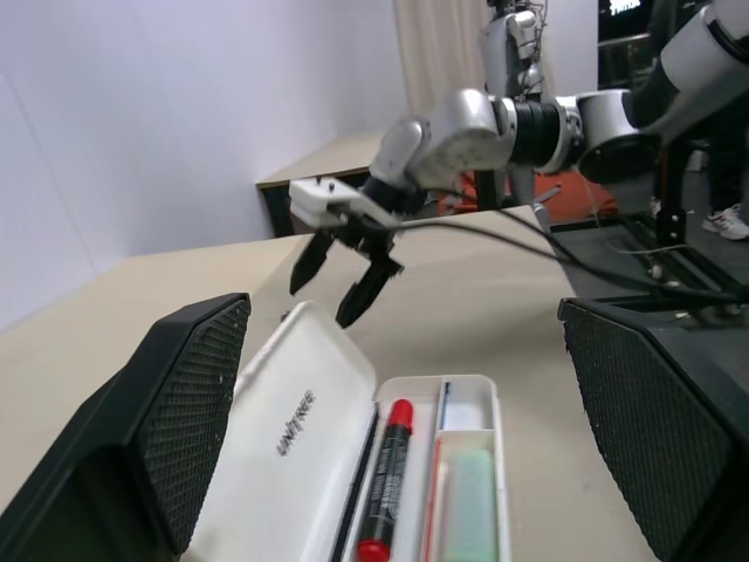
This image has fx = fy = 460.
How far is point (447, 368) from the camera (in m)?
0.380
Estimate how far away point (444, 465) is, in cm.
28.3
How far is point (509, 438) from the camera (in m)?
0.294
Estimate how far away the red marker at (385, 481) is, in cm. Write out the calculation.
True span: about 1.7 cm
Endpoints: (373, 479), (402, 484)
Apparent span = sqrt((402 - 373)^2 + (484 - 479)^2) = 29 px
Distance from the camera = focal length * true span / apparent span = 460 * 1.7 / 29 = 27.0 cm
